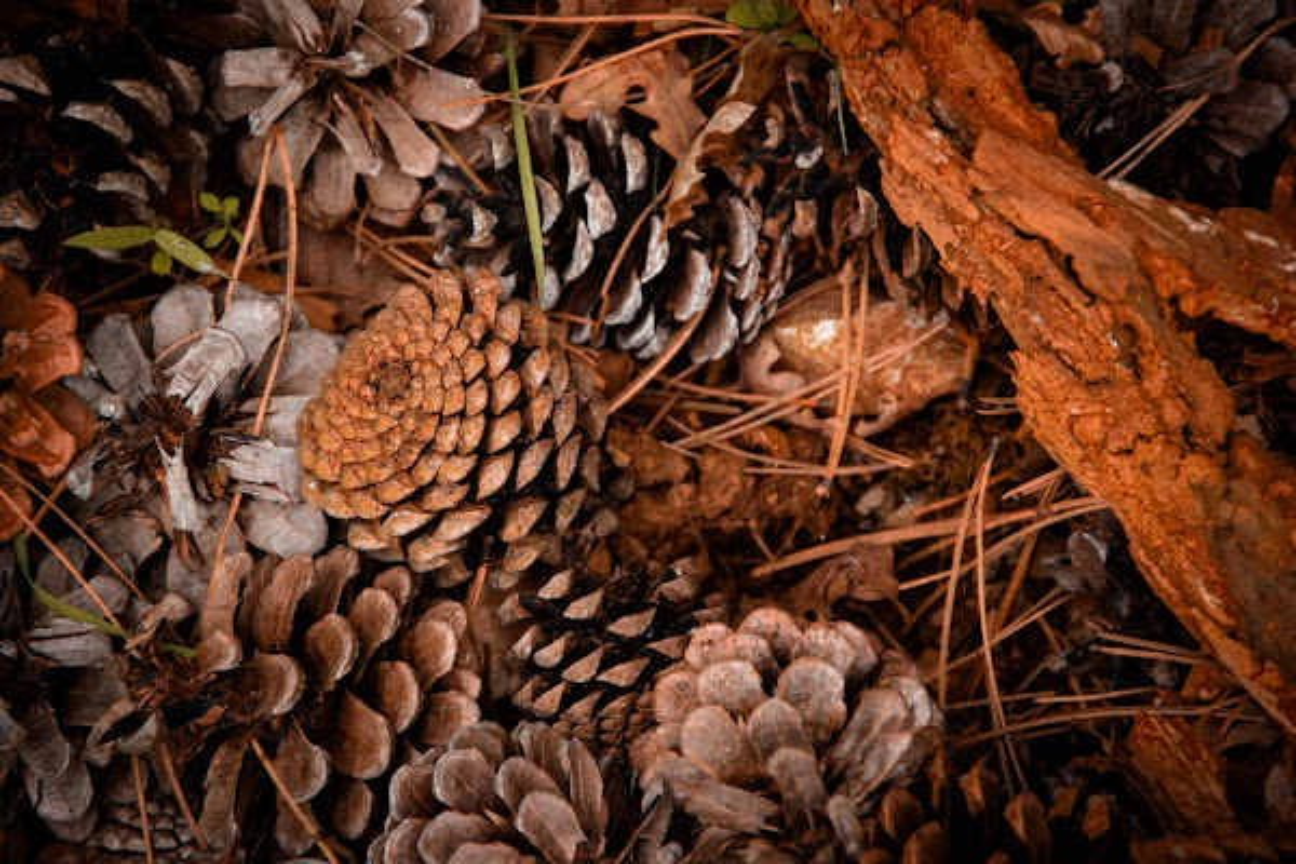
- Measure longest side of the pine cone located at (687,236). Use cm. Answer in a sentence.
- The longest visible dimension of the pine cone located at (687,236) is 9.4 cm.
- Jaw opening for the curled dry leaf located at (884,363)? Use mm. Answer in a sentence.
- To grasp the curled dry leaf located at (884,363), the gripper must open about 32 mm.
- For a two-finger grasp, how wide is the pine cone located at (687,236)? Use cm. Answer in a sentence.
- The width of the pine cone located at (687,236) is 5.7 cm.
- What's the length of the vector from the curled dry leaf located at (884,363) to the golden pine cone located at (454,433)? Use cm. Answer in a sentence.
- The distance separating the curled dry leaf located at (884,363) and the golden pine cone located at (454,433) is roughly 10.0 cm.
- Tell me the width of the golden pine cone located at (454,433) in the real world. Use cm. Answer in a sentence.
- The golden pine cone located at (454,433) measures 5.7 cm across.
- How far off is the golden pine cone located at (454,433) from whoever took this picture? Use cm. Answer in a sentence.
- The estimated depth of the golden pine cone located at (454,433) from the camera is 22.0 cm.
